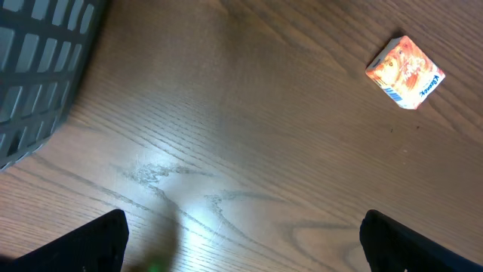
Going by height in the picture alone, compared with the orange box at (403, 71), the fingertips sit lower.
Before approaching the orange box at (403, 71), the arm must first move 0.184 m right and 0.017 m up.
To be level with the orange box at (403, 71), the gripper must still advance 0.213 m.
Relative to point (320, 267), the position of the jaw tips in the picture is higher.
